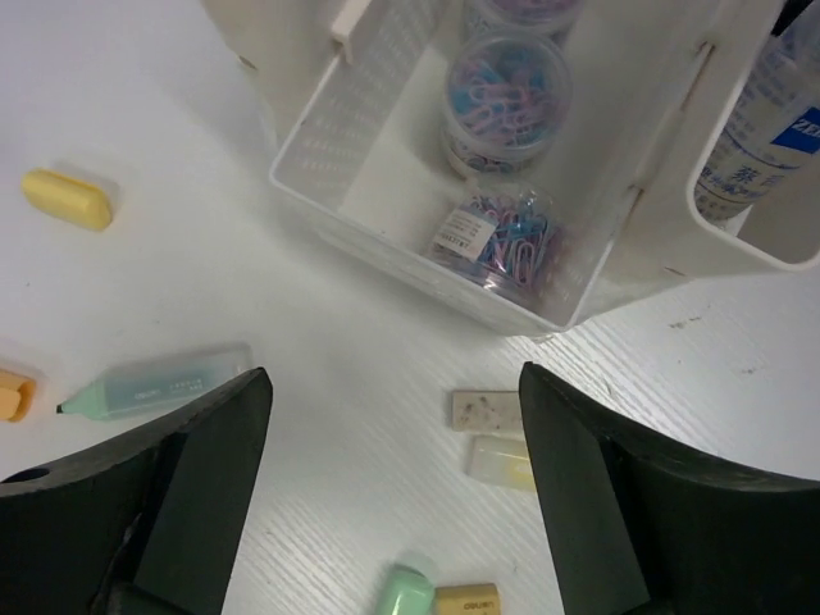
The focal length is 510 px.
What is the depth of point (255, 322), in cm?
27.5
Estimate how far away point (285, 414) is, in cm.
27.2
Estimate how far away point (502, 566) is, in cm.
26.6
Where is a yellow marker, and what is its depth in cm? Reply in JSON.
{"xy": [69, 199], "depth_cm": 26.3}
